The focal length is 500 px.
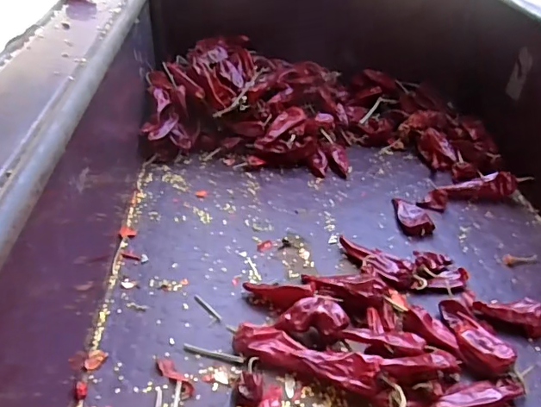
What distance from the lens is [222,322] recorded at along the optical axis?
494 mm

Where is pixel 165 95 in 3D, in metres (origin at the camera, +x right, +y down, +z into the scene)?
(-0.149, -0.154, 0.712)

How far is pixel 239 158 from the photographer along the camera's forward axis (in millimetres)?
741

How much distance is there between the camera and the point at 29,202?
0.912 ft

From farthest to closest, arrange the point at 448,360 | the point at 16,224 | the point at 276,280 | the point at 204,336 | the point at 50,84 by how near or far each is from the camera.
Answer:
the point at 276,280, the point at 204,336, the point at 448,360, the point at 50,84, the point at 16,224

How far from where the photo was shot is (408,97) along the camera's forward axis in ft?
2.86

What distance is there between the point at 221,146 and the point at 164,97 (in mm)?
108

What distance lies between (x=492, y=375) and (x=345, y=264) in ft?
0.60

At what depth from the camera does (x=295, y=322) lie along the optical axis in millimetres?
471

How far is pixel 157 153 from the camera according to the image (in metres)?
0.72

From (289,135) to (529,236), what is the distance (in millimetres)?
341

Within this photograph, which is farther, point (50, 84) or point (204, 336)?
point (204, 336)

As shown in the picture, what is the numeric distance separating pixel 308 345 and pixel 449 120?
0.48 meters

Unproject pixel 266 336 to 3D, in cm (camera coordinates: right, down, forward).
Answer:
(-0.4, 12.1, 45.6)

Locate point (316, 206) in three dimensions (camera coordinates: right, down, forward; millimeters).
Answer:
(61, 4, 657)

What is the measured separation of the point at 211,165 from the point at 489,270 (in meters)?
0.39

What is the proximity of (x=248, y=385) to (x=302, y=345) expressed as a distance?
0.229 feet

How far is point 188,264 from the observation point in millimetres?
559

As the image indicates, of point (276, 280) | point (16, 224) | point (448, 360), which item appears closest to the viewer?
point (16, 224)

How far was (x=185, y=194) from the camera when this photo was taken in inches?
26.35

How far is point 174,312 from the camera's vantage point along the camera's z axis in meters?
0.50

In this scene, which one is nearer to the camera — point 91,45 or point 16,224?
point 16,224

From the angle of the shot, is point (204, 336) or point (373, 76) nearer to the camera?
point (204, 336)
